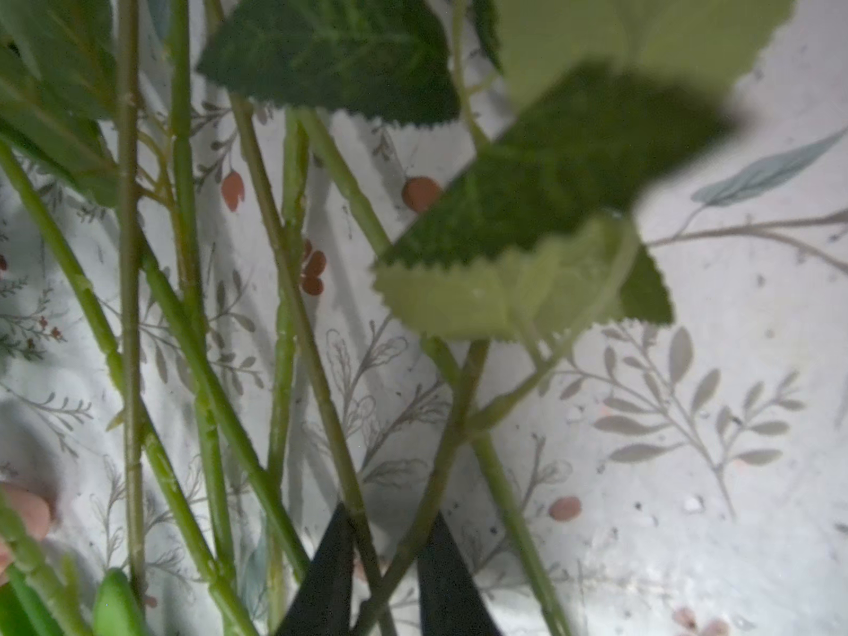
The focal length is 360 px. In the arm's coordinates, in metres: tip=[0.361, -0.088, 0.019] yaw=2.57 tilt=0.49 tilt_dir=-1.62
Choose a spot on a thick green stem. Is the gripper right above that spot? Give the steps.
Thick green stem: at (382, 594)
Where the gripper would land: (387, 510)
Error right in the picture ≈ -0.001 m
Error up in the picture ≈ -0.020 m
Picture right, in the arm's axes = (cos(yaw), sin(yaw)) = (cos(2.57), sin(2.57)) = (-0.841, 0.541)
Picture up, in the arm's axes = (-sin(yaw), cos(yaw)) = (-0.541, -0.841)
Move = error right * picture right + error up * picture up = -0.001 * (-0.841, 0.541) + (-0.020) * (-0.541, -0.841) = (0.012, 0.016) m
New position = tip + move = (0.361, -0.088) + (0.012, 0.016) = (0.373, -0.072) m
Distance to move = sqrt(0.012^2 + 0.016^2) = 0.02000 m
Lined up (within 0.02 m)? 0.02000 >= 0.02, so no
